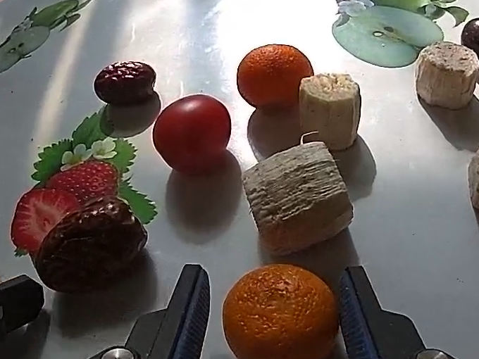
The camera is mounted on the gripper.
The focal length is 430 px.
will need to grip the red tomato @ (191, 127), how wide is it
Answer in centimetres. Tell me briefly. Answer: For the red tomato @ (191, 127), the width is 3.0 centimetres.
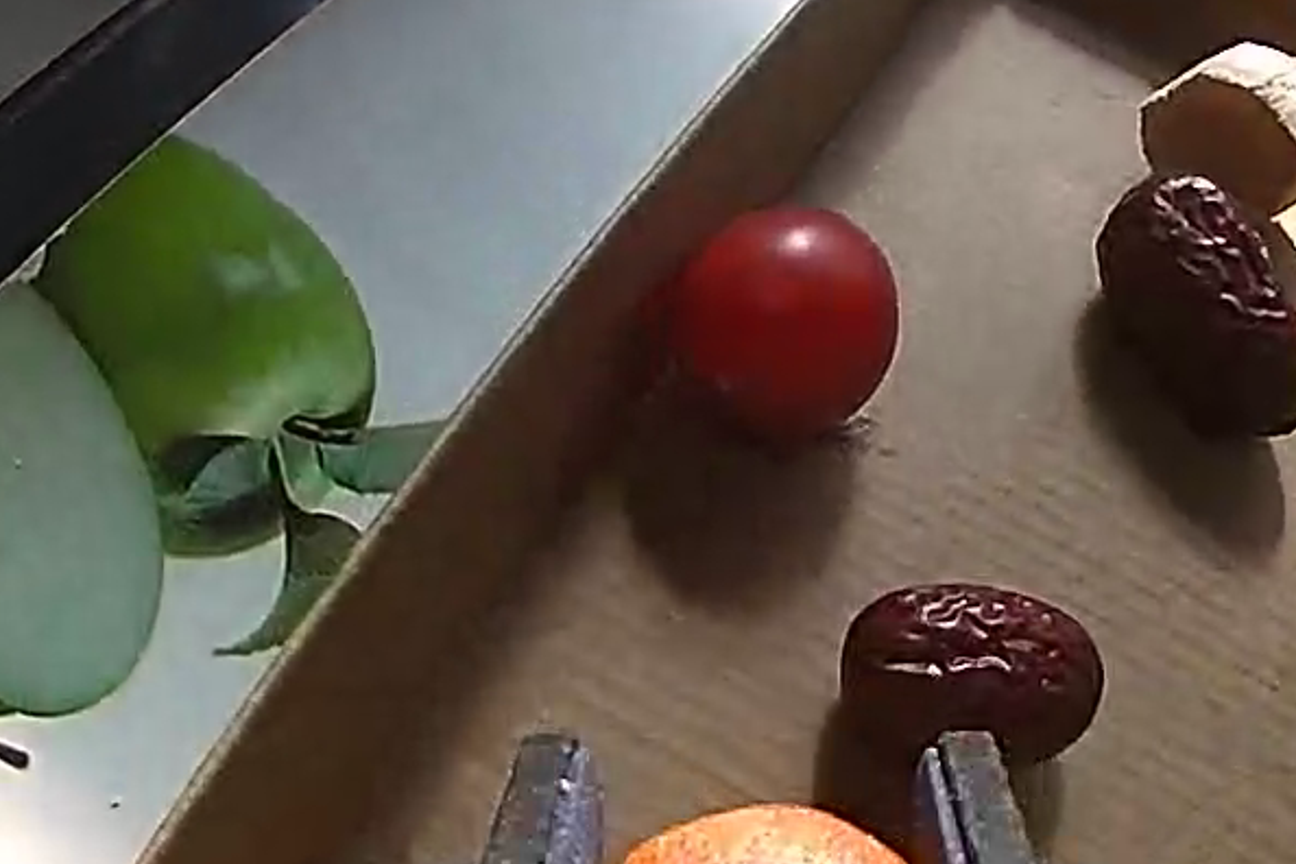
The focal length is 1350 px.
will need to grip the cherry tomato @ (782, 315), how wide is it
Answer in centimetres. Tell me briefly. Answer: For the cherry tomato @ (782, 315), the width is 2.9 centimetres.
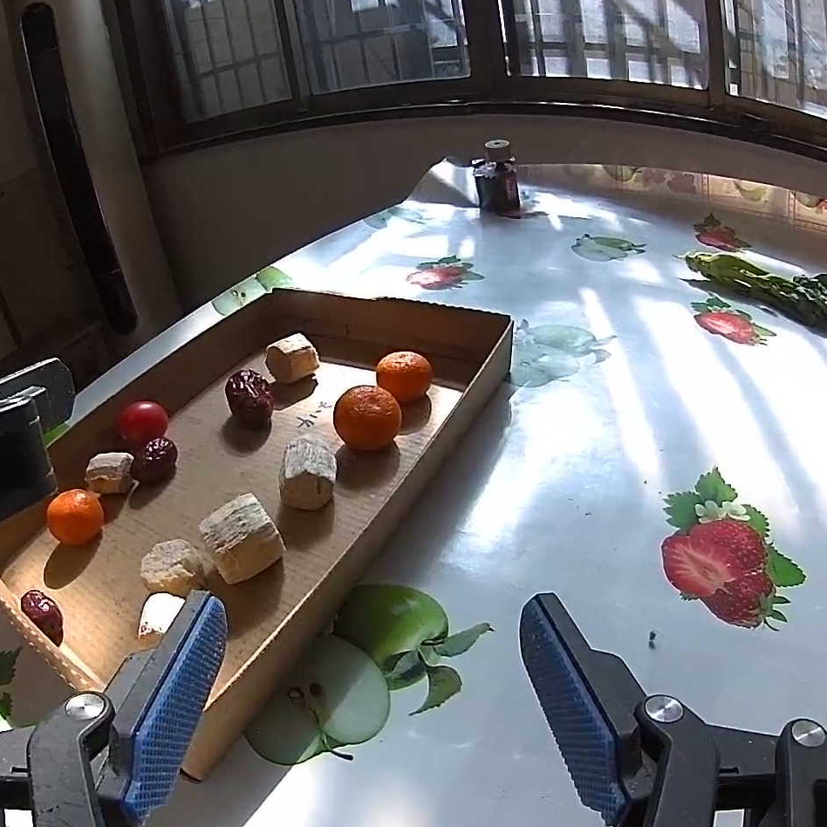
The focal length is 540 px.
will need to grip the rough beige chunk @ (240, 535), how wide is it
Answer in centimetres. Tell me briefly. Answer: For the rough beige chunk @ (240, 535), the width is 3.0 centimetres.
